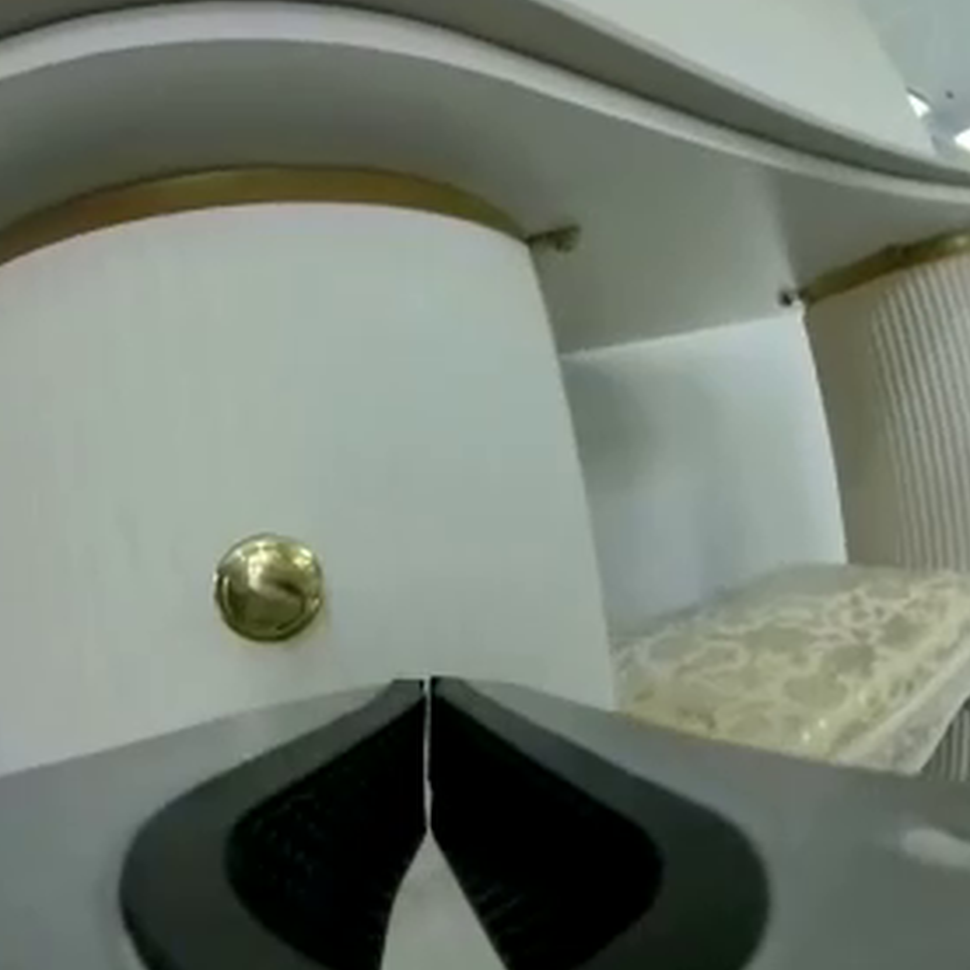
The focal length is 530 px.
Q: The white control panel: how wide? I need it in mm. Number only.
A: not in view
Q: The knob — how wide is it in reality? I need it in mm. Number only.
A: 29
